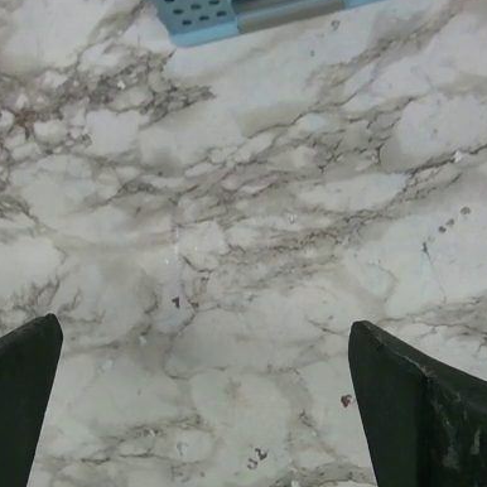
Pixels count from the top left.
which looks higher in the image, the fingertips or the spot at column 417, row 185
the spot at column 417, row 185

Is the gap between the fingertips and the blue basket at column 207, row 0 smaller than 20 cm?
no

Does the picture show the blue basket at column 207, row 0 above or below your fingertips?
above

